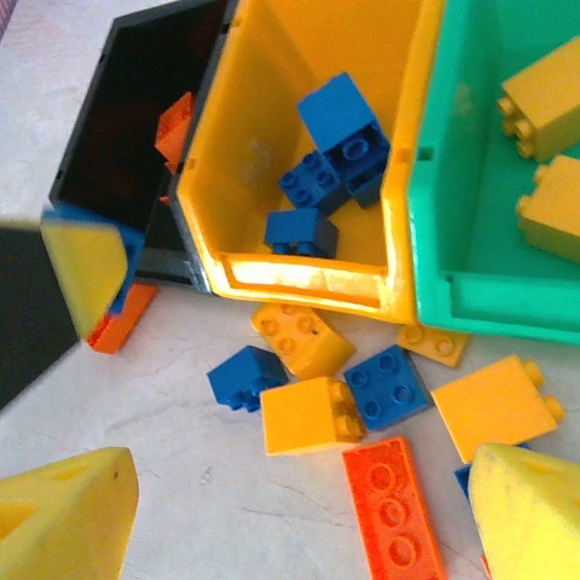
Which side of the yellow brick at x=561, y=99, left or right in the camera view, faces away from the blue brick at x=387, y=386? Right
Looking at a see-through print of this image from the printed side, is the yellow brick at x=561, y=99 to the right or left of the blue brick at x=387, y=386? Right
